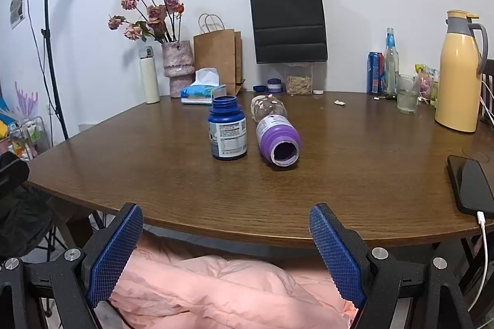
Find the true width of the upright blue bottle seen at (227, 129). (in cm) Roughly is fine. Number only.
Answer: 6
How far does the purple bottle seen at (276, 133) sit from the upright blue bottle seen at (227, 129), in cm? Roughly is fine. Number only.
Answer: 8
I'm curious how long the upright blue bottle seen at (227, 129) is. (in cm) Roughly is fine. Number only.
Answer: 10
